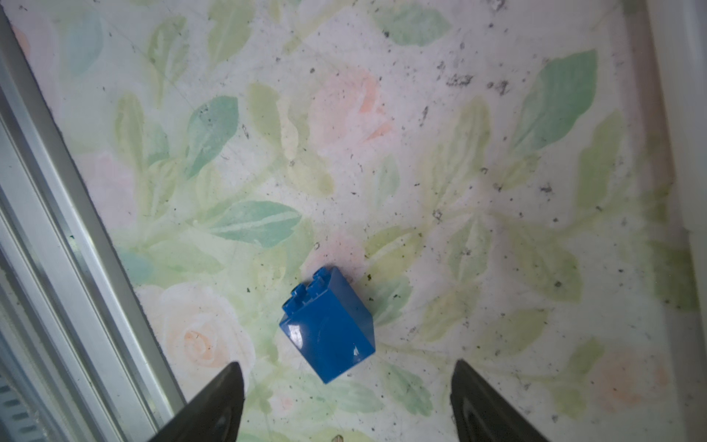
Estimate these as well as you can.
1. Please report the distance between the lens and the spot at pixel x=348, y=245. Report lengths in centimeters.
14.3
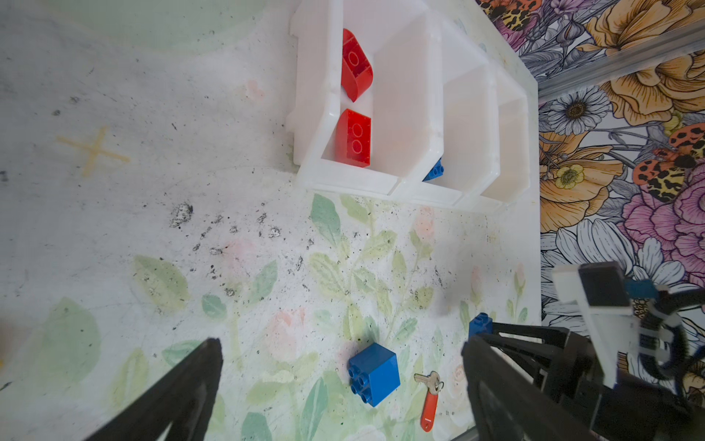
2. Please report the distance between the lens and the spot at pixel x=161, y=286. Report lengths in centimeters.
16.9
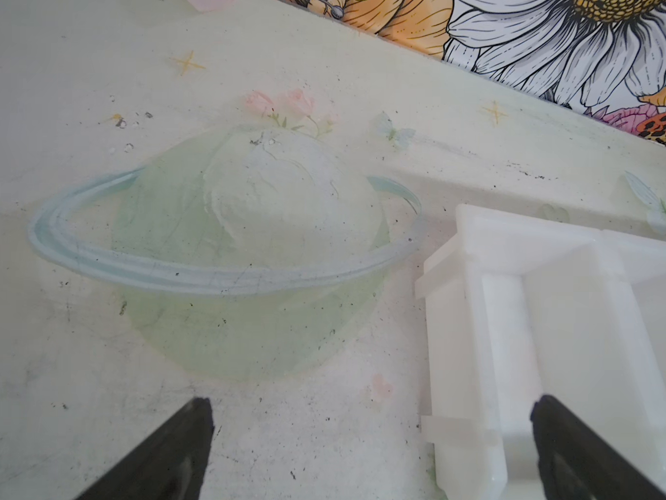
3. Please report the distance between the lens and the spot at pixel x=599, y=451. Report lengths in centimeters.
6.8
